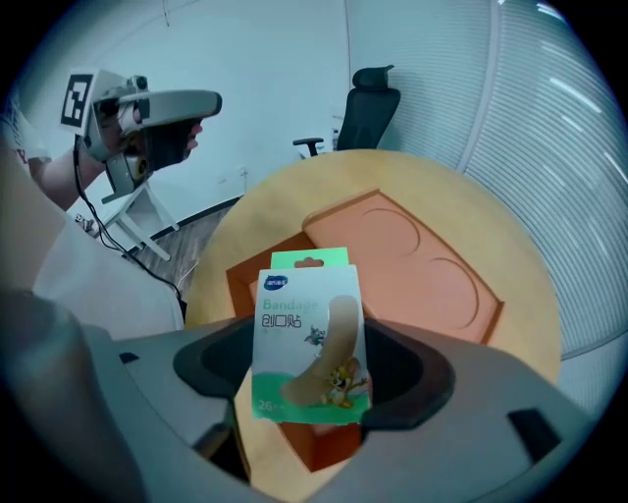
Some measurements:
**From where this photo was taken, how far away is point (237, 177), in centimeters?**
145.7 centimeters

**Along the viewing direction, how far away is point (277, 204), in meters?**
0.343 meters

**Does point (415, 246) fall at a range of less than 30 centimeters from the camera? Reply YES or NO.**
YES

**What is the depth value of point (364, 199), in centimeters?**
21.8 centimeters

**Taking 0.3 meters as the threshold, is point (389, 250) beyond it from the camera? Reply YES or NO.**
NO

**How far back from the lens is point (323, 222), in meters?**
0.199 meters

